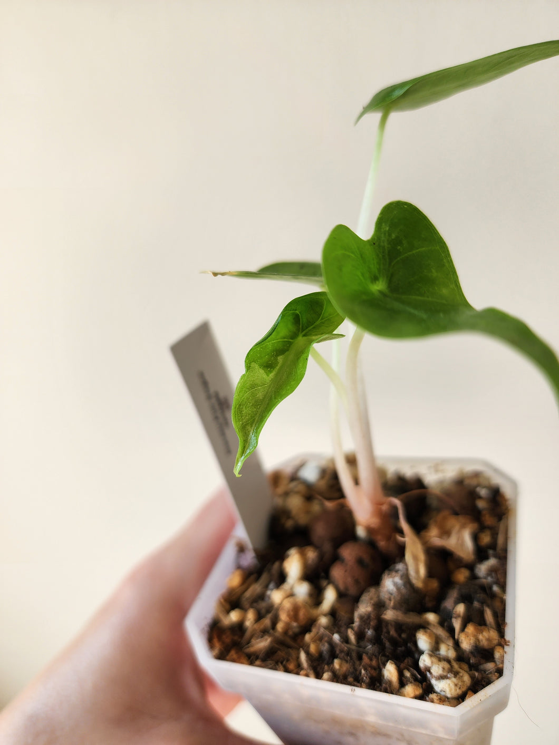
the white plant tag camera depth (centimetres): 22
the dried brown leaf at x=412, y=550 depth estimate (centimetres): 20
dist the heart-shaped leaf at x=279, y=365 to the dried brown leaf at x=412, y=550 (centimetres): 7
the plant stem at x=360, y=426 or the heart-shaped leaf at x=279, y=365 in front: heart-shaped leaf
